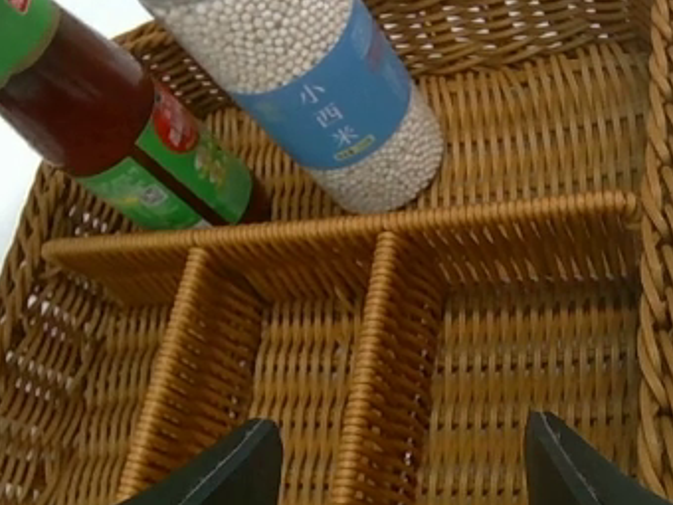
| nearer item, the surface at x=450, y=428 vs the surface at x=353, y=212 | surface at x=450, y=428 |
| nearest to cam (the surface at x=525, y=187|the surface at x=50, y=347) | surface at x=525, y=187 |
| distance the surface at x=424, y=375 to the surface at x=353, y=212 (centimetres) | 9.0 |
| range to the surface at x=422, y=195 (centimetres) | 33.9 |
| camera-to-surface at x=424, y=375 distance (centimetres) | 28.6 |
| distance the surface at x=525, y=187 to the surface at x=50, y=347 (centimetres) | 22.3 |
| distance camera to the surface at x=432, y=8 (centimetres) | 33.9 |
